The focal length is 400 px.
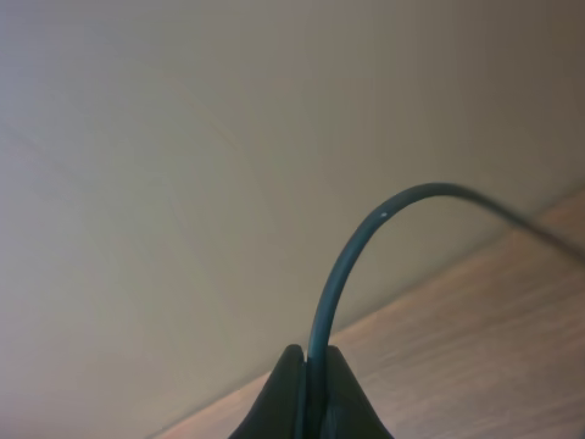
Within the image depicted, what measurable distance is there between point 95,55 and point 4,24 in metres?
0.082

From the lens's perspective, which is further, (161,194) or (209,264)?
(209,264)

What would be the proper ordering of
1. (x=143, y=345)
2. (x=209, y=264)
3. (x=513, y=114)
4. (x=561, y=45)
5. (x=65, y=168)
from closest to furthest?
(x=561, y=45)
(x=513, y=114)
(x=65, y=168)
(x=209, y=264)
(x=143, y=345)

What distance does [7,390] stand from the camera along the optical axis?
0.765 metres

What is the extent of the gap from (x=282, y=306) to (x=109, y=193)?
30.6 centimetres

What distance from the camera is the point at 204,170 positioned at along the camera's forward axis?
1.626 feet

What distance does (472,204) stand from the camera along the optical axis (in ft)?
1.724

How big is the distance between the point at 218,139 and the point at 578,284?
43.6 centimetres

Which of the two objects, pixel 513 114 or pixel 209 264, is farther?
pixel 209 264

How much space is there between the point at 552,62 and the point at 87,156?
54.4 centimetres

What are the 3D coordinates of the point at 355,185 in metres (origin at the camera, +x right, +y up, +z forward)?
(0.082, 0.043, 0.510)

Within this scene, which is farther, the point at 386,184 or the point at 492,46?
the point at 386,184

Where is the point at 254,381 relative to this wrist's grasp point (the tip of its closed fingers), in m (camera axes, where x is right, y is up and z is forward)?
(-0.075, -0.262, 0.636)

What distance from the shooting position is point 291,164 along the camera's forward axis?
491 millimetres

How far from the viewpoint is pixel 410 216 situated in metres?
0.537

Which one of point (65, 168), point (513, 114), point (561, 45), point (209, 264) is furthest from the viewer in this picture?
point (209, 264)

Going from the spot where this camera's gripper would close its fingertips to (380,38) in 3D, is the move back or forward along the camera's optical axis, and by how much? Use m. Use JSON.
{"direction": "forward", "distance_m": 0.311}

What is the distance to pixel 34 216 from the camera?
53.1cm

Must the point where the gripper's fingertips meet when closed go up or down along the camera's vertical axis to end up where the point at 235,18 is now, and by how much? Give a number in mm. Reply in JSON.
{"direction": "up", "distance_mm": 235}

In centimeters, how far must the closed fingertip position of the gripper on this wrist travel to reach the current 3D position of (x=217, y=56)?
39.0

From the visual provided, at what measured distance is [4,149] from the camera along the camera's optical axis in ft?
1.551

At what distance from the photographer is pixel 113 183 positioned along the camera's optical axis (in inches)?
19.86

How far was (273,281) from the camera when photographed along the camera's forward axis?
609 millimetres

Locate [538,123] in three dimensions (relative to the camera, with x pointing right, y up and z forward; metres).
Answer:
(0.296, 0.115, 0.456)

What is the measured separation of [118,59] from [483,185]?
458 mm

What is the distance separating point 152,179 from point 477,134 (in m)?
0.402

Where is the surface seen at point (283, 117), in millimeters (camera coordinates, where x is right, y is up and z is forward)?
(-10, 117, 457)
